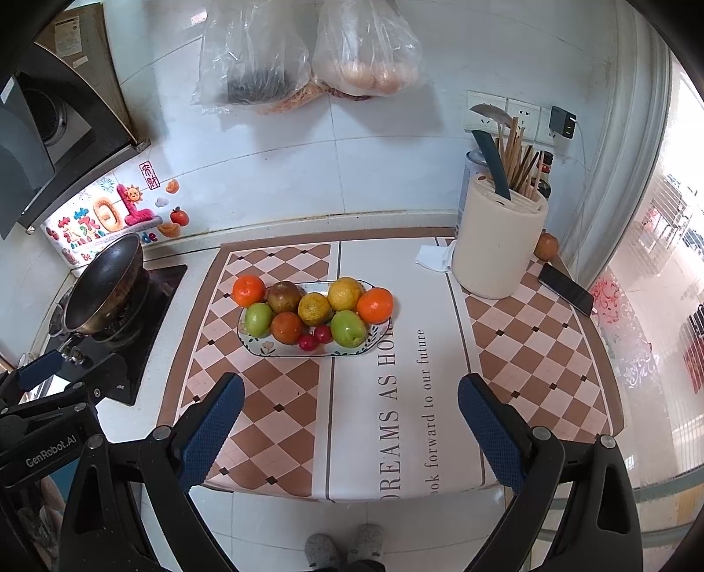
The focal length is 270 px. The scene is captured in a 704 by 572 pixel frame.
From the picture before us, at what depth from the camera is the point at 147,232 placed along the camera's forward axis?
0.64 m

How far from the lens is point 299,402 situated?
0.41 metres

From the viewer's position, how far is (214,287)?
0.59 m

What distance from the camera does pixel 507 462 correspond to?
66mm

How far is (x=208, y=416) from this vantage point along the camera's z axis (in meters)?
0.08

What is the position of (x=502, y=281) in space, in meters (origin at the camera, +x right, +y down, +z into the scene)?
(0.282, -0.033, 0.446)

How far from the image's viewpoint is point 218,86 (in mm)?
271

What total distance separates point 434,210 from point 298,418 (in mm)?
538

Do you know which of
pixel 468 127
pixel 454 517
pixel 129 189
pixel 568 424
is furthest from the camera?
pixel 454 517

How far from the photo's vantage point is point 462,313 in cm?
48.0

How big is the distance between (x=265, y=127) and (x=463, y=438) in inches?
25.85

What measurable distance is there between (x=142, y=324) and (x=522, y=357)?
0.83 m

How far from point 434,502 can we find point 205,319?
106.3 centimetres

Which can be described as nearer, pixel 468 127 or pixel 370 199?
pixel 468 127

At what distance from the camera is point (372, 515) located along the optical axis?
82.9 cm

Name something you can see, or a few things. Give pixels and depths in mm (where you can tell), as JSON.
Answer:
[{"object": "flowered oval plate", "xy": [372, 334], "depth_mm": 458}, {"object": "phone", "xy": [565, 288], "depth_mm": 472}, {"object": "lone orange", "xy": [546, 246], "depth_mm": 511}, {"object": "black wok", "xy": [105, 286]}, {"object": "crumpled tissue", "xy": [433, 257], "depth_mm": 561}, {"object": "brown fruit", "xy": [284, 296], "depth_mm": 463}]

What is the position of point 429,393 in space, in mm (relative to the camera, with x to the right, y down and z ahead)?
(124, 148, 395)

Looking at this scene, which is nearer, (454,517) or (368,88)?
(368,88)
